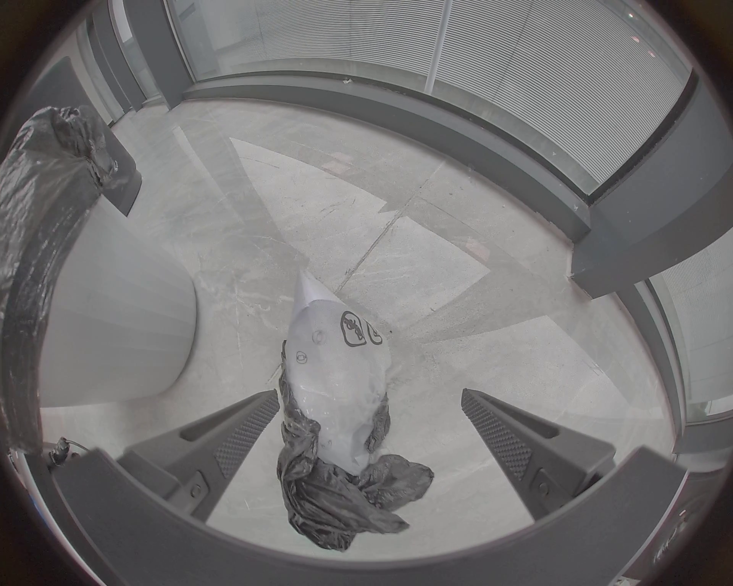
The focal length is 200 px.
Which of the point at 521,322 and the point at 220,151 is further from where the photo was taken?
the point at 220,151

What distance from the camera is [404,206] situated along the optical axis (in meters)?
0.22

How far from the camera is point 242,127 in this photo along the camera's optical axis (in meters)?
0.28

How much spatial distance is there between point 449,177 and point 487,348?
8.66 inches

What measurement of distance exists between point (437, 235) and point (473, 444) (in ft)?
0.76

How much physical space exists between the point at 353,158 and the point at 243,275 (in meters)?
0.21

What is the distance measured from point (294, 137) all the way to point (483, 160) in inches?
11.73

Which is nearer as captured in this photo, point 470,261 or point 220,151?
point 470,261

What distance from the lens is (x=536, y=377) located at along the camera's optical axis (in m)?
0.17

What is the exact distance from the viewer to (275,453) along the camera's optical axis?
15.7 centimetres

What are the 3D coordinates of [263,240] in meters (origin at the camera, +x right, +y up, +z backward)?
(-0.120, 0.064, -0.212)

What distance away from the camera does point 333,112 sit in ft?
0.92

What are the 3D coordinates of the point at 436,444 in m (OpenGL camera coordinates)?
(0.070, -0.149, -0.163)

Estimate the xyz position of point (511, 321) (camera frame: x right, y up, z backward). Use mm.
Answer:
(161, -30, -190)

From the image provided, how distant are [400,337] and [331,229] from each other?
0.14 metres

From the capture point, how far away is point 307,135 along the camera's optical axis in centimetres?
26.2

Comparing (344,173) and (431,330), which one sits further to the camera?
(344,173)

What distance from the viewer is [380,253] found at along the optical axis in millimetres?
208

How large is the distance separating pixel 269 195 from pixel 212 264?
0.371ft

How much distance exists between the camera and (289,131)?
0.27 meters

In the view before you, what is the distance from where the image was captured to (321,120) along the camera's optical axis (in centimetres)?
27.3
